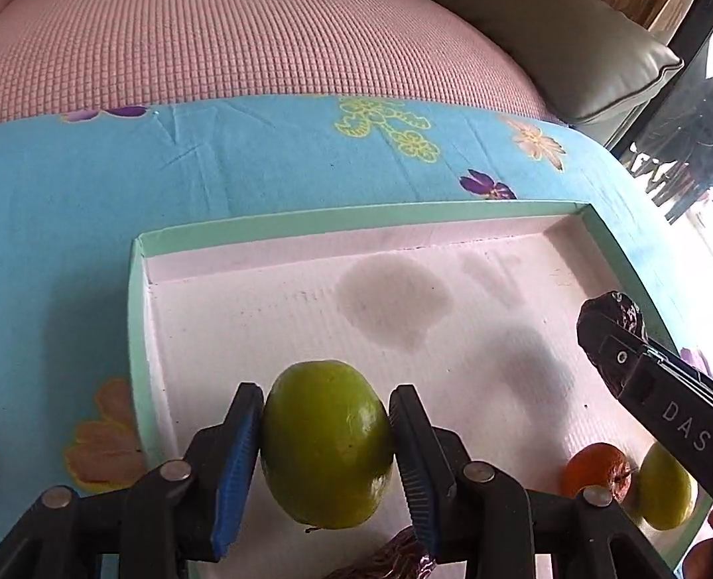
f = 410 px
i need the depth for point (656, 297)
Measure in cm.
28.0
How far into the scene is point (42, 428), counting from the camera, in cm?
11.1
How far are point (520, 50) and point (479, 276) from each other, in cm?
46.8
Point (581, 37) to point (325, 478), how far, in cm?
62.5
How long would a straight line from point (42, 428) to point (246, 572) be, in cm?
9.1
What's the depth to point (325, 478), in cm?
9.3
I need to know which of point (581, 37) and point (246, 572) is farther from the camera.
point (581, 37)
